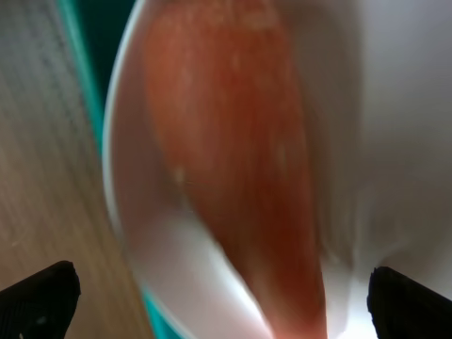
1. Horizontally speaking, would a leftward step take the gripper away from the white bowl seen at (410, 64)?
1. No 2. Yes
2
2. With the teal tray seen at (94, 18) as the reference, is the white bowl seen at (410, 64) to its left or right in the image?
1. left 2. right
2
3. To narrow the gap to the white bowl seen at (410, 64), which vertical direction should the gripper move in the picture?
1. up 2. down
1
